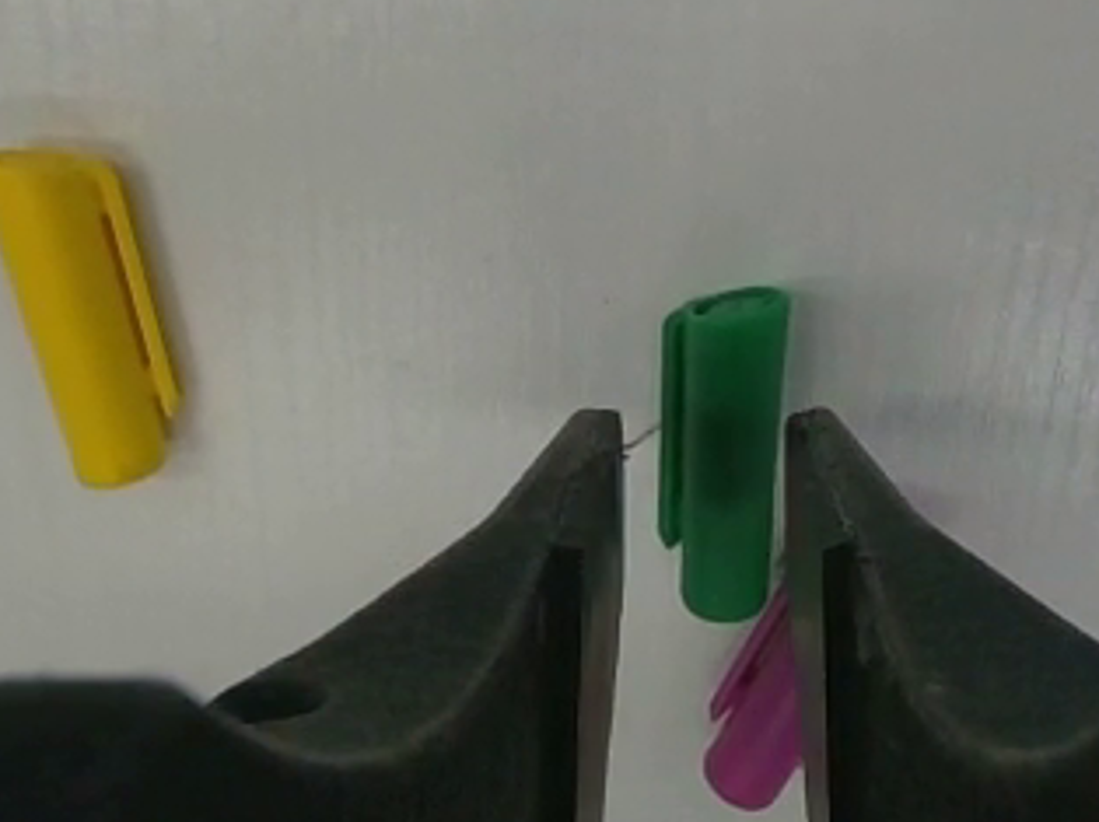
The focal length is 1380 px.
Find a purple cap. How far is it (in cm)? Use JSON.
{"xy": [754, 701], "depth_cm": 17.5}
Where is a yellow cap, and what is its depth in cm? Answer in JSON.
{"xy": [54, 204], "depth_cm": 15.3}
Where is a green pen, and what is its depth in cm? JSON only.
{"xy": [726, 344], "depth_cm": 15.6}
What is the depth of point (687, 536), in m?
0.167
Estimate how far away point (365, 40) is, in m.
0.153
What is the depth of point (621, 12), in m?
0.151
